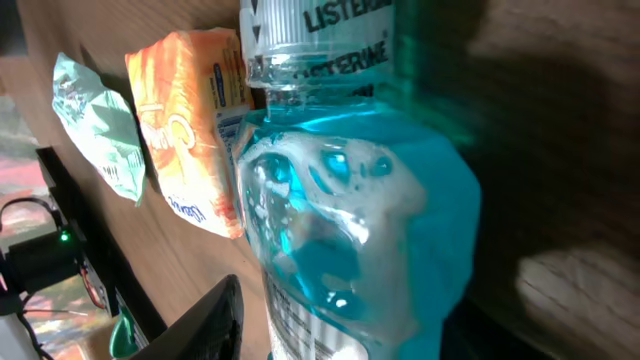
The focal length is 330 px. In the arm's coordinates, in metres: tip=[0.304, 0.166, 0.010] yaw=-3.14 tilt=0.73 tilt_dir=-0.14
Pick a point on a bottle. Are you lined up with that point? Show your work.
Bottle: pixel (350, 201)
Where the gripper would land if lowered vertically: (316, 297)
Offset right in the picture: about 0.021 m
Offset up in the picture: about 0.041 m
Picture right, in the arm's axes = (cos(yaw), sin(yaw)) = (cos(-3.14), sin(-3.14)) = (-1.000, -0.002)
Picture up, in the arm's axes = (-sin(yaw), cos(yaw)) = (0.002, -1.000)
Move = offset right * picture right + offset up * picture up = 0.021 * (-1.000, -0.002) + 0.041 * (0.002, -1.000) = (-0.021, -0.041) m
Goal = tip + move = (0.304, 0.166) + (-0.021, -0.041) = (0.283, 0.125) m
Distance to move = sqrt((-0.021)^2 + (-0.041)^2) = 0.046 m
Lined up (within 0.02 m)? 0.046 >= 0.02, so no
